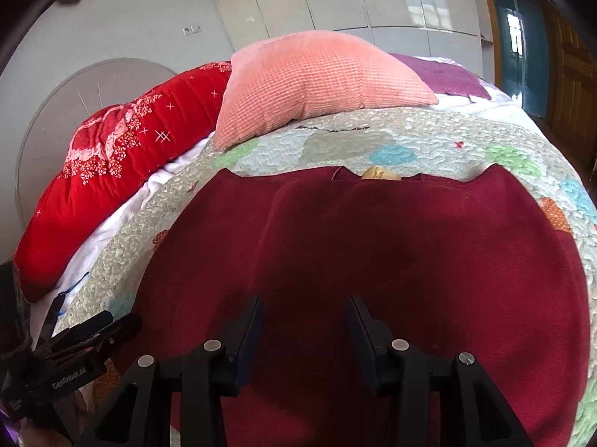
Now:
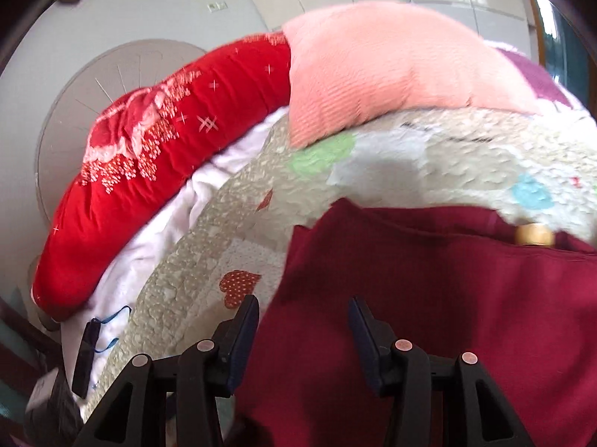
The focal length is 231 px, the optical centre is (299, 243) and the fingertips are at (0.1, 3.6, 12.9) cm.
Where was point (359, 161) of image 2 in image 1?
[256, 154]
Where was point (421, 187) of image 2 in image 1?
[294, 165]
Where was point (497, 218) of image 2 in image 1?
[345, 171]
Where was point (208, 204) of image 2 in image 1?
[155, 193]
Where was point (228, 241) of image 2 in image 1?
[164, 214]
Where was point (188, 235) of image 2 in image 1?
[138, 214]
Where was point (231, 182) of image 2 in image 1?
[174, 179]
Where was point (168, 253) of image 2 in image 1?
[123, 227]
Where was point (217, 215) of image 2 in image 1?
[160, 200]
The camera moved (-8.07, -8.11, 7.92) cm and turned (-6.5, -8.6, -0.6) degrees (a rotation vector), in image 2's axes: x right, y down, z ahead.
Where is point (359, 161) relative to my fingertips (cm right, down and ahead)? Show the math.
Same point in image 1: (256, 154)
Lens distortion: too large to triangulate
Depth ≈ 23.9 cm
Right of the camera ≈ 6.7 cm
Down from the camera ≈ -9.1 cm
From the fingertips = (right, down, depth) - fingertips = (6.7, -9.1, 23.9) - (0.1, 3.6, 12.9) = (6.6, -12.7, 11.0) cm
Between the fingers? no
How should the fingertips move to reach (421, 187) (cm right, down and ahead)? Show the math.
Same point in image 1: (294, 165)
Lens distortion: too large to triangulate
Depth ≈ 19.3 cm
Right of the camera ≈ 11.6 cm
Down from the camera ≈ -5.3 cm
From the fingertips = (right, down, depth) - fingertips = (11.6, -5.3, 19.3) - (0.1, 3.6, 12.9) = (11.5, -8.9, 6.4) cm
Between the fingers? no
